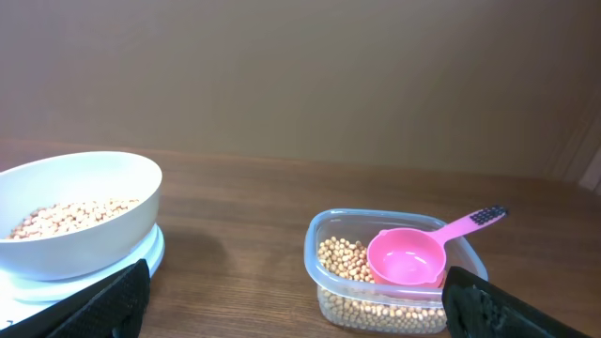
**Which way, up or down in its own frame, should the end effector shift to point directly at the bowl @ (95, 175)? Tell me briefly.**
It's down in the gripper's frame.

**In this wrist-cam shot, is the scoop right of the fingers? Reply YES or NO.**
YES.

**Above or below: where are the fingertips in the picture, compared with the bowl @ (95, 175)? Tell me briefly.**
In the picture, the fingertips are below the bowl @ (95, 175).

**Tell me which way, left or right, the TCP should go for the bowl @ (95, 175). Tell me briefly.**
My answer: left.

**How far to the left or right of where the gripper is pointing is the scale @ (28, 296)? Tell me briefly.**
Estimate: 0.234 m to the left.

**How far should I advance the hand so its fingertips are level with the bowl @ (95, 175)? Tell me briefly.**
The bowl @ (95, 175): 0.260 m.

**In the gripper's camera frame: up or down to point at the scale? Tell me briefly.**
Down, in the camera frame.

